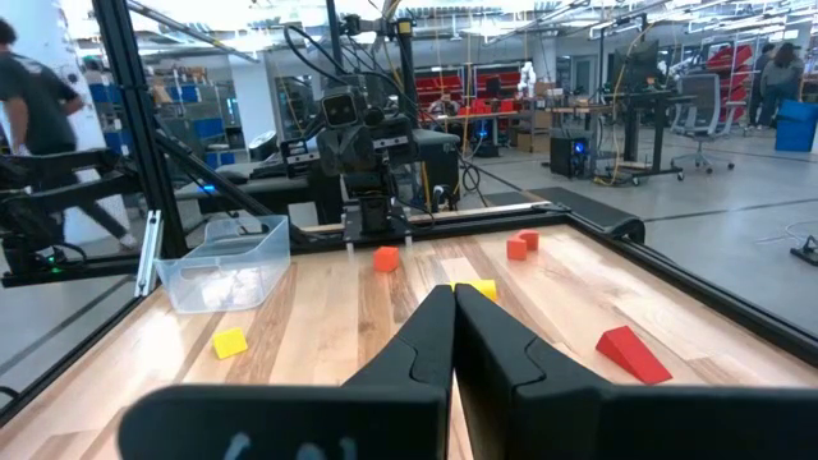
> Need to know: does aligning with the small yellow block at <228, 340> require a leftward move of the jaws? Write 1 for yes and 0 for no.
1
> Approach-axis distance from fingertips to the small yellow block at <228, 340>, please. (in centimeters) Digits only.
29.6
